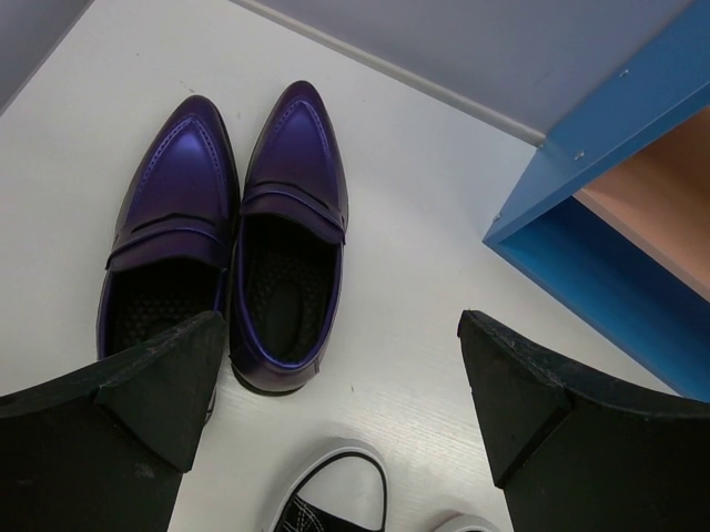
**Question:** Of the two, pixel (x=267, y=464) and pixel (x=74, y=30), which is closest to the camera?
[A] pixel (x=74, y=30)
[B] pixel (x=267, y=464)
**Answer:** [B] pixel (x=267, y=464)

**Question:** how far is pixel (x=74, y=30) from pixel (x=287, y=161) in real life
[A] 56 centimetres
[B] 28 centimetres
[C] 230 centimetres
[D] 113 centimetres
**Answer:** [B] 28 centimetres

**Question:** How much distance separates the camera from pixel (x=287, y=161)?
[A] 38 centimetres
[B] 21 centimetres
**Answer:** [A] 38 centimetres

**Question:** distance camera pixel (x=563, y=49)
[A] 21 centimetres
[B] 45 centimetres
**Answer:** [B] 45 centimetres

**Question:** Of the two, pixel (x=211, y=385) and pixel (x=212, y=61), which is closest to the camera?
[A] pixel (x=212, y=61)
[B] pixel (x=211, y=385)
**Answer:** [B] pixel (x=211, y=385)

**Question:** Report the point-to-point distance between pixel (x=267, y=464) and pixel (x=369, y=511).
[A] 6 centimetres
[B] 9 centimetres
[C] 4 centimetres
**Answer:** [B] 9 centimetres

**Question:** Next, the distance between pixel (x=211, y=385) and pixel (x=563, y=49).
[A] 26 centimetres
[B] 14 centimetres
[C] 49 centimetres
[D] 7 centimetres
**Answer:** [C] 49 centimetres

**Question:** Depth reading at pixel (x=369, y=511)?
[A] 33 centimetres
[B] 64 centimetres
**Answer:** [A] 33 centimetres

